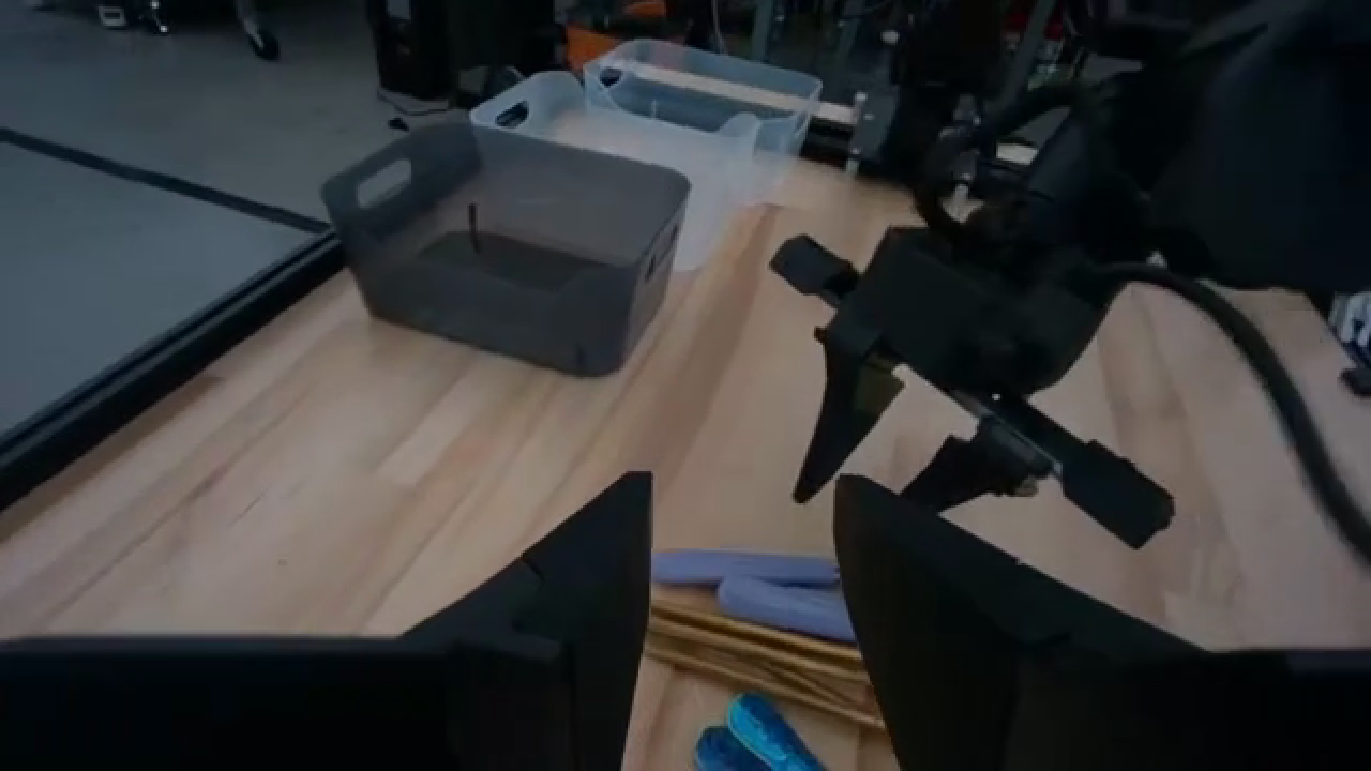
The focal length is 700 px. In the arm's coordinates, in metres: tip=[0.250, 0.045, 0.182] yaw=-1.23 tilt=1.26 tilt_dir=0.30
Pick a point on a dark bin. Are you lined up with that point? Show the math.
Dark bin: at (515, 245)
Spot straight below the gripper: below the picture
Gap right in the picture ~ -0.123 m
Gap up in the picture ~ 0.399 m
Picture right, in the arm's axes = (cos(yaw), sin(yaw)) = (cos(-1.23), sin(-1.23)) = (0.334, -0.942)
Picture up, in the arm's axes = (-sin(yaw), cos(yaw)) = (0.942, 0.334)
Move = gap right * picture right + gap up * picture up = -0.123 * (0.334, -0.942) + 0.399 * (0.942, 0.334) = (0.335, 0.249) m
New position = tip + move = (0.250, 0.045) + (0.335, 0.249) = (0.585, 0.294) m
Length of the move = sqrt(0.335**2 + 0.249**2) = 0.417 m
Lined up (within 0.02 m)? 0.417 >= 0.02, so no
